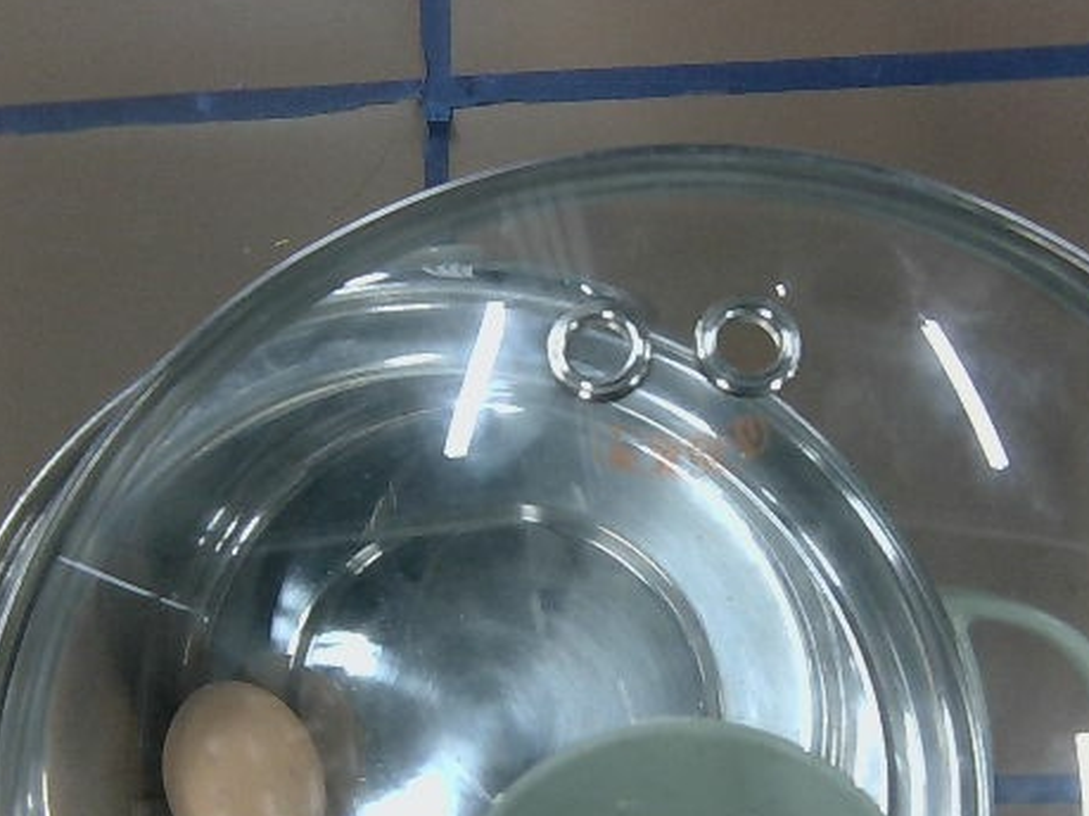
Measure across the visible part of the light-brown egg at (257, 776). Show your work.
Actual size ~ 3.3 cm
Endpoints: (169, 806), (318, 756)
Size in the image = sqrt((318 - 169)**2 + (806 - 756)**2) = 157 px
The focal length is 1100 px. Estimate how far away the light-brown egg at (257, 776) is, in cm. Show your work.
Distance = focal length * actual size / size in the image = 1100 * 3.3 / 157 = 23.1 cm
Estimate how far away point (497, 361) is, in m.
0.223
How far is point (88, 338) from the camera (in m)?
0.373
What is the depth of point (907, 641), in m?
0.245
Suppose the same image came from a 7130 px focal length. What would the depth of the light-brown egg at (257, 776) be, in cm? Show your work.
Distance = focal length * actual size / size in the image = 7130 * 3.3 / 157 = 149.9 cm
